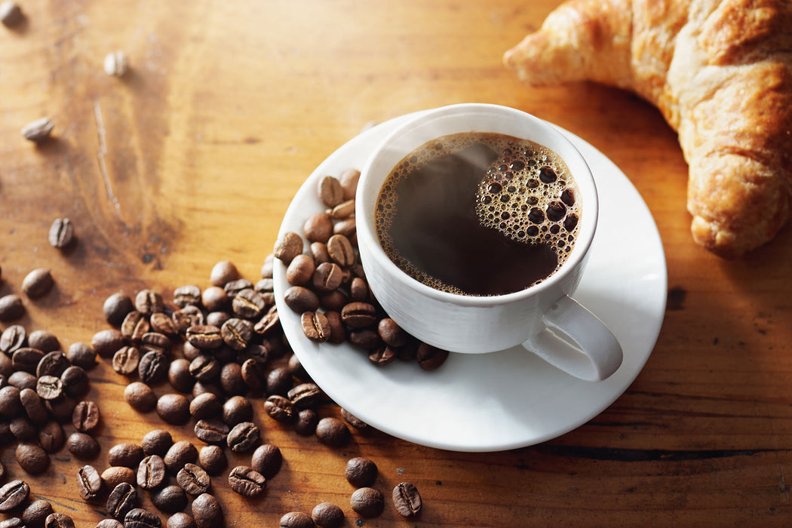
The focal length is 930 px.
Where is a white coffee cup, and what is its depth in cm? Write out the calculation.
Location: (497, 313)
Endpoints: (395, 130), (585, 379)
Size in pixels = sqrt((585 - 395)^2 + (379 - 130)^2) = 313 px
Physical size ≈ 11.0 cm
Depth = focal length * physical size / size in pixels = 930 * 11.0 / 313 = 32.7 cm
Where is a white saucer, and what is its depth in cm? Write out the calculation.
Location: (515, 372)
Endpoints: (315, 382), (664, 293)
Size in pixels = sqrt((664 - 315)^2 + (382 - 293)^2) = 360 px
Physical size ≈ 13.4 cm
Depth = focal length * physical size / size in pixels = 930 * 13.4 / 360 = 34.6 cm
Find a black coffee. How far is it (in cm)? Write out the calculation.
Location: (479, 213)
Endpoints: (375, 216), (579, 211)
Size in pixels = sqrt((579 - 375)^2 + (216 - 211)^2) = 204 px
Physical size ≈ 7.7 cm
Depth = focal length * physical size / size in pixels = 930 * 7.7 / 204 = 35.1 cm
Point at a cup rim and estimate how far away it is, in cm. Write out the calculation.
Location: (462, 298)
Endpoints: (357, 198), (597, 214)
Size in pixels = sqrt((597 - 357)^2 + (214 - 198)^2) = 241 px
Physical size ≈ 8.3 cm
Depth = focal length * physical size / size in pixels = 930 * 8.3 / 241 = 32.0 cm
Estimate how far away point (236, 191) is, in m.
0.442
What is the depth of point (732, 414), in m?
0.377
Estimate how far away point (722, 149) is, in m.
0.396
